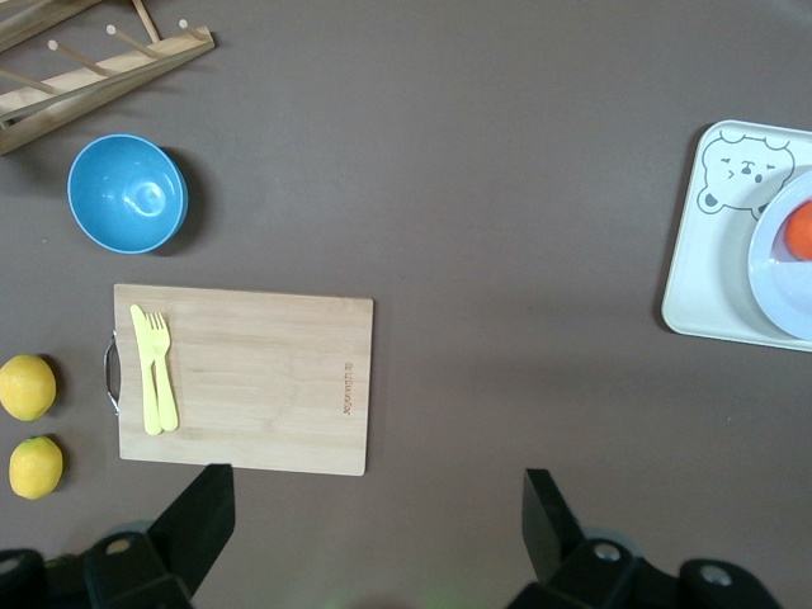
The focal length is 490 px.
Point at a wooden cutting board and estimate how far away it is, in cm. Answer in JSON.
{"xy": [254, 381], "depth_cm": 63.8}
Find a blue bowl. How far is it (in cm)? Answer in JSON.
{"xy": [128, 193], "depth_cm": 59.6}
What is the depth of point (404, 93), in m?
0.594
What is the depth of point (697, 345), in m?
0.641
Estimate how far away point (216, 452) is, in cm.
65.5
